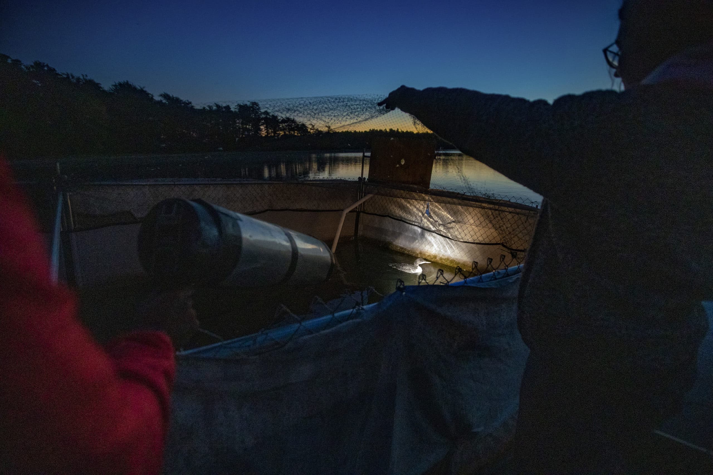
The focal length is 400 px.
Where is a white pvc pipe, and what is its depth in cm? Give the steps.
Pixel: (343, 221)
Opposite edges: (331, 251), (367, 194)
Size in the image = sqrt((367 - 331)^2 + (251 - 194)^2) = 67 px
Physical size: about 69.5 cm
Distance = focal length * physical size / size in the image = 400 * 69.5 / 67 = 414.9 cm
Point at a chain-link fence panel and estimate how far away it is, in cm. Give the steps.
Pixel: (213, 192)
Opposite edges: (72, 203), (356, 190)
Size in the image = sqrt((356 - 72)^2 + (203 - 190)^2) = 284 px
Physical size: about 280.6 cm
Distance = focal length * physical size / size in the image = 400 * 280.6 / 284 = 395.2 cm
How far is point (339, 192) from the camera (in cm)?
461.3
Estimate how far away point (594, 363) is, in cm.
131.6
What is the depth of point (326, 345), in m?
1.519
